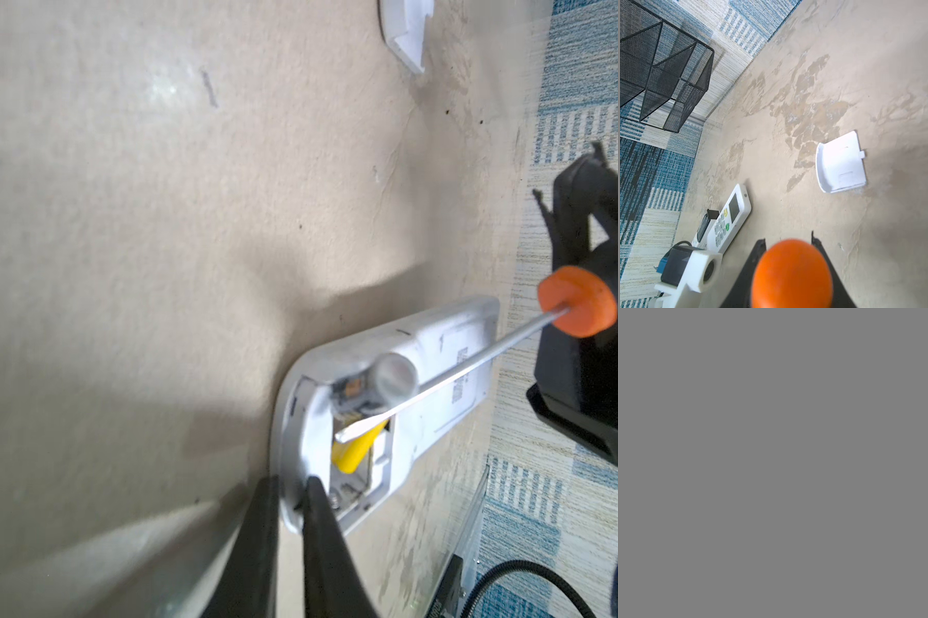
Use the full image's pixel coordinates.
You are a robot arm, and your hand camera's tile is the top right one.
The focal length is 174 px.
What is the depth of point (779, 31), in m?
0.377
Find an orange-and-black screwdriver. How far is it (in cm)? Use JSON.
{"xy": [792, 275], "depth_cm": 5.5}
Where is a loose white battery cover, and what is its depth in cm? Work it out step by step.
Position in the image: (840, 162)
Edges: (834, 139), (847, 190)
Apparent span = sqrt((847 - 834)**2 + (190 - 139)**2) = 53 px
Real span ~ 4.9 cm
Depth = focal length * real span / apparent span = 174 * 4.9 / 53 = 16.1 cm
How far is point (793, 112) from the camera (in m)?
0.250
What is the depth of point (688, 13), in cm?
41.1
